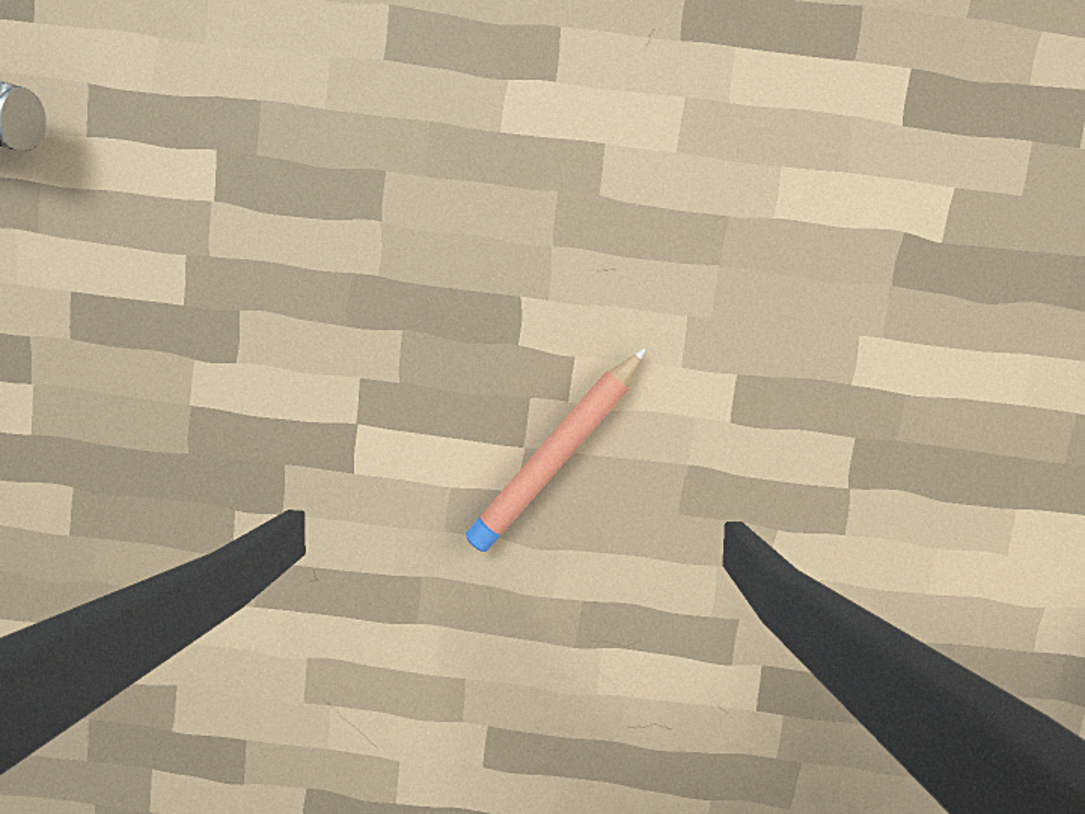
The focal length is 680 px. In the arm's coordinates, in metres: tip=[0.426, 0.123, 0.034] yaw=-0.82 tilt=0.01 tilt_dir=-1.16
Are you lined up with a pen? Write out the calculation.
Pen: at (553, 454)
Where the gripper would land: (527, 465)
Offset right in the picture ≈ 0.008 m
Offset up in the picture ≈ 0.005 m
Picture right, in the arm's axes = (cos(yaw), sin(yaw)) = (cos(-0.82), sin(-0.82)) = (0.682, -0.731)
Picture up, in the arm's axes = (-sin(yaw), cos(yaw)) = (0.731, 0.682)
Move = offset right × picture right + offset up × picture up = 0.008 × (0.682, -0.731) + 0.005 × (0.731, 0.682) = (0.009, -0.002) m
Target = tip + move = (0.426, 0.123) + (0.009, -0.002) = (0.435, 0.121) m
Distance to move = √(0.009² + (-0.002)²) = 0.009 m
Lined up (within 0.02 m)? 0.009 < 0.02, so yes
